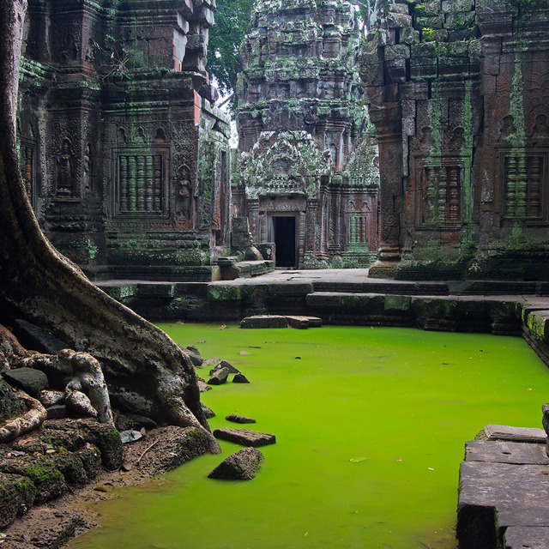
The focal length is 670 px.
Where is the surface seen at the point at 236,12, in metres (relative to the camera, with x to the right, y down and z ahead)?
(-1.45, -9.93, 25.27)

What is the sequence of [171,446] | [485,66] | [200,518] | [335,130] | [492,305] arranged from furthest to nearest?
[335,130]
[485,66]
[492,305]
[171,446]
[200,518]

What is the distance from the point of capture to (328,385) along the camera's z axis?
15.3 feet

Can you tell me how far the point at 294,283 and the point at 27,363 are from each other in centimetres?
564

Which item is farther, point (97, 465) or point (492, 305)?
point (492, 305)

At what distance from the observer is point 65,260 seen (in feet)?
12.9

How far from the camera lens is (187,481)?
2787 millimetres

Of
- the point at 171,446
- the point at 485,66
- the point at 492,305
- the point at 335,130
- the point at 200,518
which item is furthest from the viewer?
the point at 335,130

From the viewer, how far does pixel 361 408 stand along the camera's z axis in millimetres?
4012

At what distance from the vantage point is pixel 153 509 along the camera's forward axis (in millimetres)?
2469

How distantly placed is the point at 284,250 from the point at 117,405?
1788 centimetres

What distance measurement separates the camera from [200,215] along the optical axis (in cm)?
944

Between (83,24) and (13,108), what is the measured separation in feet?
21.4

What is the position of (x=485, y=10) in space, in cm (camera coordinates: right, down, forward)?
(277, -345, 873)

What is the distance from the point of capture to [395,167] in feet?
32.6

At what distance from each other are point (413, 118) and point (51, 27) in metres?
5.29

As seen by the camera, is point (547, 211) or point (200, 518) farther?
point (547, 211)

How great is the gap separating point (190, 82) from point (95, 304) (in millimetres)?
6350

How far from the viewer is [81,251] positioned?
9.28 m

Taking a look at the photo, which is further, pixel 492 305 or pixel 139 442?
pixel 492 305

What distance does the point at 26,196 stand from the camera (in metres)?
3.64

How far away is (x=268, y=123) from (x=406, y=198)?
12957mm

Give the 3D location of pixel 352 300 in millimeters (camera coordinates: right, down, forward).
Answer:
(956, 322, 8211)
